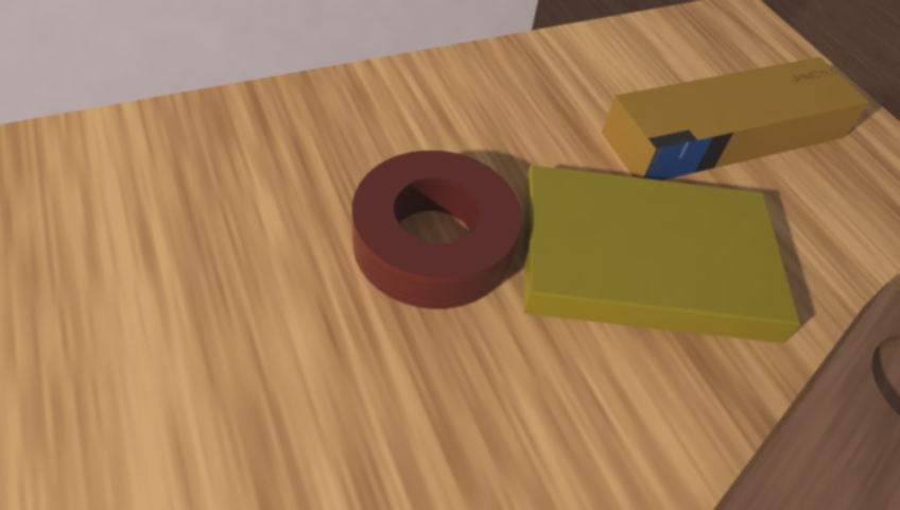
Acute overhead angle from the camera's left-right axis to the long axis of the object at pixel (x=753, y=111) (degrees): 21°
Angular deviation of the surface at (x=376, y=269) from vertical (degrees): 0°
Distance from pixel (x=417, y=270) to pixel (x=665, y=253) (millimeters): 94 mm
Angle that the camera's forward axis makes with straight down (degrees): 38°
